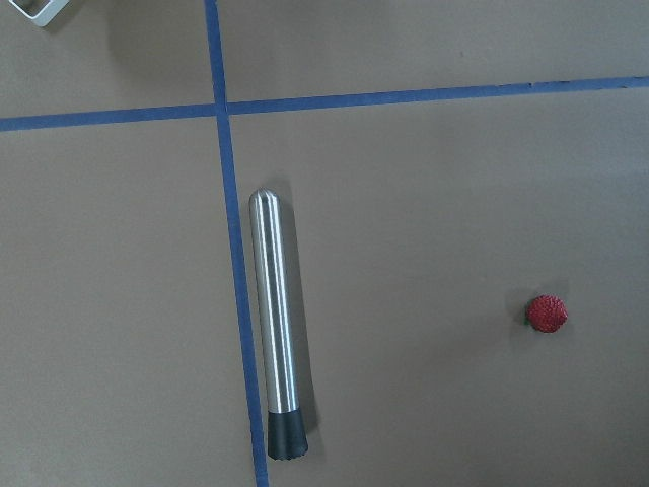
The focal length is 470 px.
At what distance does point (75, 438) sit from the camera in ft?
1.202

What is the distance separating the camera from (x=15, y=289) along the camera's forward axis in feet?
1.181

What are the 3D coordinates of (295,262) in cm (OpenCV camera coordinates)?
(-2.4, 1.3, 38.7)

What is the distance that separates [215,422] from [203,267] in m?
0.125

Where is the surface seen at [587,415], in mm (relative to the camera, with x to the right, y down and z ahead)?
(235, 152, 421)

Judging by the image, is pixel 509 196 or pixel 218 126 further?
pixel 509 196

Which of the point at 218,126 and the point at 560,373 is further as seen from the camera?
the point at 560,373

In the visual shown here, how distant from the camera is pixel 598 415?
0.423 m

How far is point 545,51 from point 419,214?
0.184 metres

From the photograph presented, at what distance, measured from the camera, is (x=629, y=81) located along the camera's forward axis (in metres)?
0.423

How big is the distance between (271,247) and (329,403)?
139 millimetres

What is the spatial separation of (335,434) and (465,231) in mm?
204

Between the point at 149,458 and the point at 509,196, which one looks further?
the point at 509,196

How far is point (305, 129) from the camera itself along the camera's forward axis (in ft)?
1.271

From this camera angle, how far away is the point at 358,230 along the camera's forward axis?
0.394 m

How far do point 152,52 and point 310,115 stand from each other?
0.133 m

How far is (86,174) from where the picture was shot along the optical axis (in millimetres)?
366

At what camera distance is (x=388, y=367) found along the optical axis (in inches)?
15.66

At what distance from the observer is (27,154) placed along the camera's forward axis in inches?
14.18

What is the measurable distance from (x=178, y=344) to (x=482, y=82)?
1.099 feet

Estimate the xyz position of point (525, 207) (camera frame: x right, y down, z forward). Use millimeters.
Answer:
(175, -34, 412)
